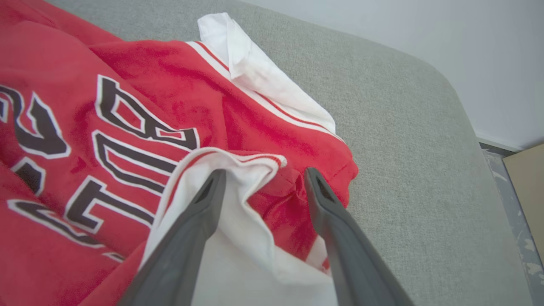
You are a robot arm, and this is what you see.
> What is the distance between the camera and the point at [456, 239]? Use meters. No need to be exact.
Close to 0.19 meters.
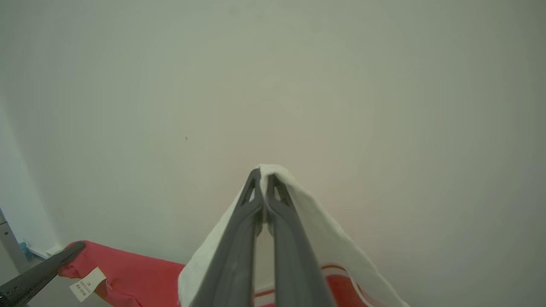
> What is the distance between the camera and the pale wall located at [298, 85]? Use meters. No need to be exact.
Close to 0.33 meters.
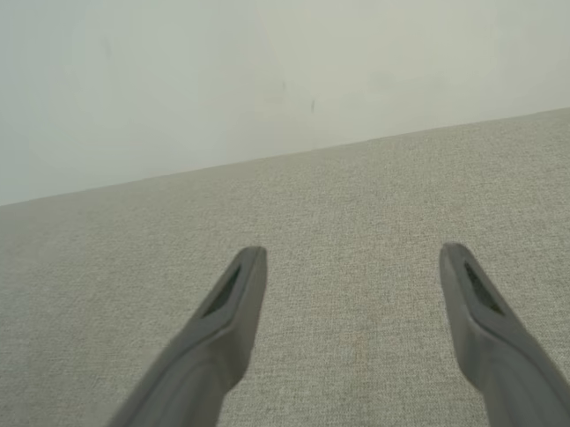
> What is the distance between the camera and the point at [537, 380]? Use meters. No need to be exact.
Close to 0.06 meters.
